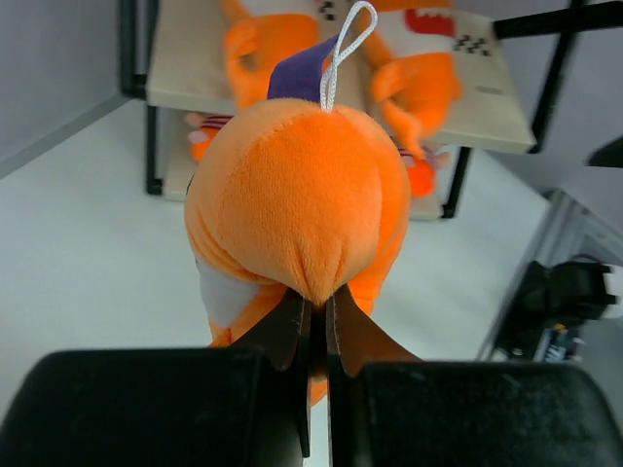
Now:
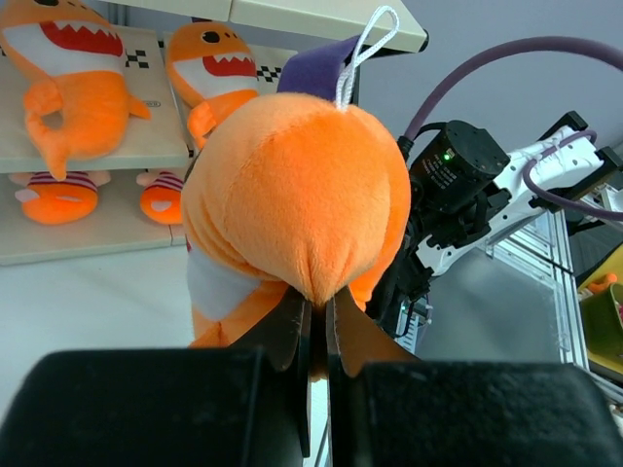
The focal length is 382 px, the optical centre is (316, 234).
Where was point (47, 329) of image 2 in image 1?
[193, 267]
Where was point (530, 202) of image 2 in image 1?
out of view
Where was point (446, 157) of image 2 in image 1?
out of view
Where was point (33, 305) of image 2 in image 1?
[185, 242]
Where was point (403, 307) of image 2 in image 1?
[547, 335]
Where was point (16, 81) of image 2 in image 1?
[215, 22]
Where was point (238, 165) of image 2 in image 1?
moved
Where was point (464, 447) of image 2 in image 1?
on the gripper
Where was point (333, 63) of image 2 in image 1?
moved
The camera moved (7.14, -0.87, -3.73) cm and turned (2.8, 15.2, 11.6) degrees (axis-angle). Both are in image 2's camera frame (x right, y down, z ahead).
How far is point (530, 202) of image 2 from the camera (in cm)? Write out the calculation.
Same point in image 1: out of view, so can't triangulate
Depth ≈ 53.1 cm
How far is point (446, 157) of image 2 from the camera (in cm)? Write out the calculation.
Same point in image 1: out of view, so can't triangulate
Depth ≈ 29.3 cm
